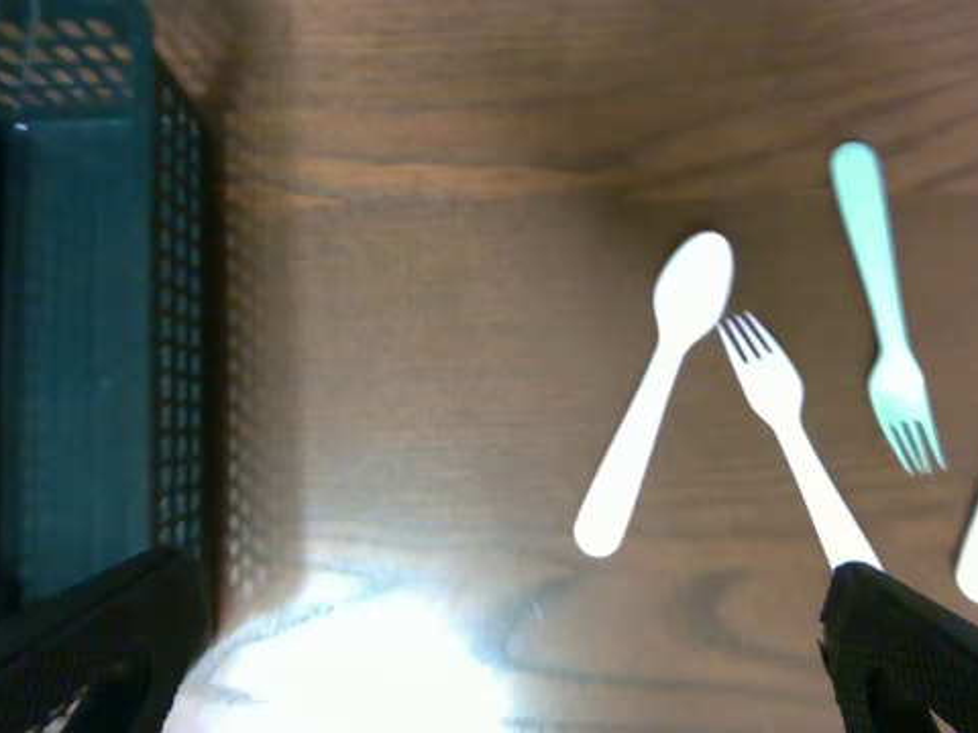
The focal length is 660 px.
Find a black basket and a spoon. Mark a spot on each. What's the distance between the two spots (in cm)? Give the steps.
Black basket: pixel (39, 253), depth ~ 31.7 cm
Spoon: pixel (691, 292), depth ~ 31.8 cm
Gap across the image ~ 31.5 cm
Depth gap = 31.8 - 31.7 = 0.1 cm
Total distance = sqrt(gap across the image**2 + depth gap**2) = sqrt(31.5**2 + 0.1**2) = 31.5 cm
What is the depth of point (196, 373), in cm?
29.8
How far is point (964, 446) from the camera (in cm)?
31.4
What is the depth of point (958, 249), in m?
0.320
